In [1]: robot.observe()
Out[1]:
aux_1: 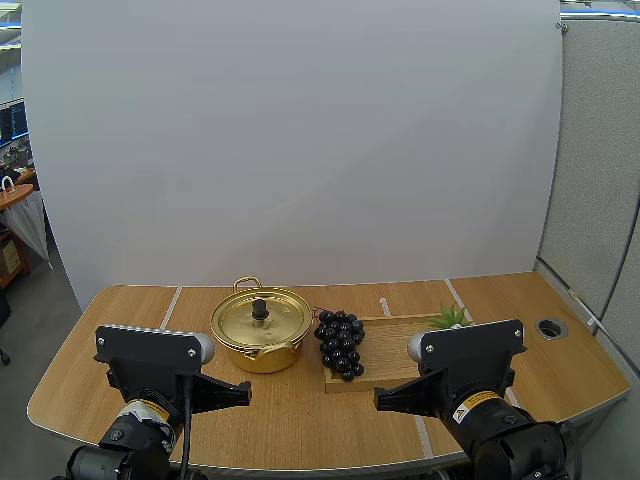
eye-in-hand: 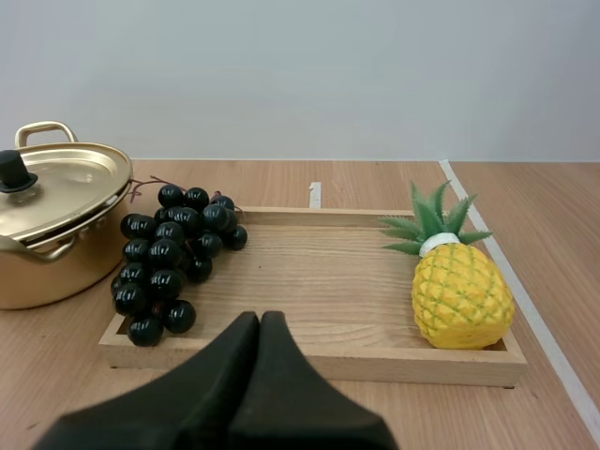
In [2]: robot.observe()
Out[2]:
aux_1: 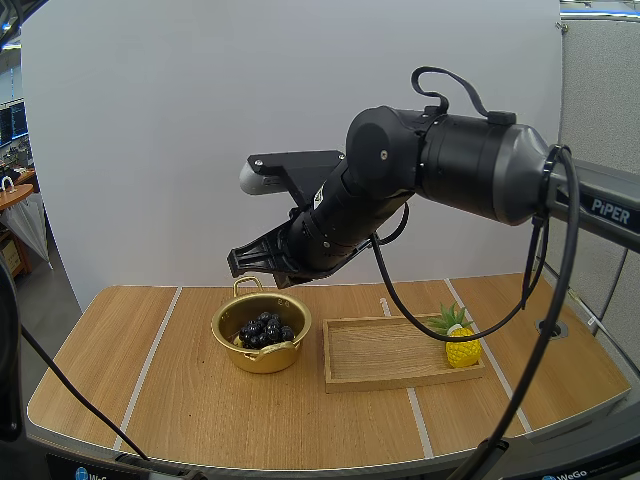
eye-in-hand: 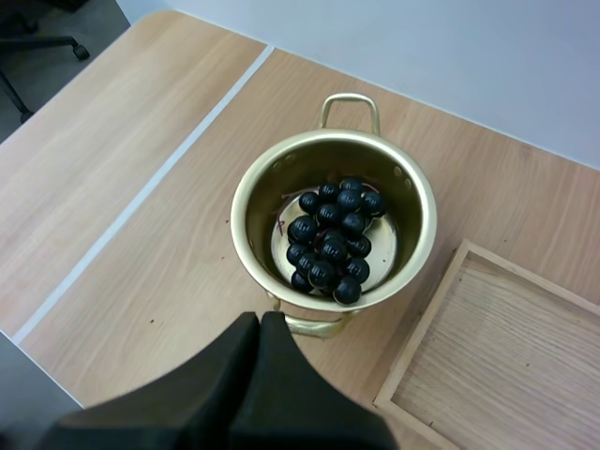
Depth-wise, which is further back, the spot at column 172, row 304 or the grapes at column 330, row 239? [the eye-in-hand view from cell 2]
The spot at column 172, row 304.

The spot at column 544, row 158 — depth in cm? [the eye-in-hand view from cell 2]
Around 37.2 centimetres.

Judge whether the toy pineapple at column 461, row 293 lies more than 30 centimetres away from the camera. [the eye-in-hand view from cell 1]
No.

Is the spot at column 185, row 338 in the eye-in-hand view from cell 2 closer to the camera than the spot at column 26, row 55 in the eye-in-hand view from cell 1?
Yes.

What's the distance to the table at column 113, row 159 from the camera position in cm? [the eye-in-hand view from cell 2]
Around 43.0 centimetres.

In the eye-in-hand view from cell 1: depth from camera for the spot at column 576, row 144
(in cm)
Around 44.8 centimetres.

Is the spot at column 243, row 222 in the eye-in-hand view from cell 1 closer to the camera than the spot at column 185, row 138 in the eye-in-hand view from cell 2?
Yes.

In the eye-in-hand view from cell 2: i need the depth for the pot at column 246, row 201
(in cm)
Around 30.8 centimetres.

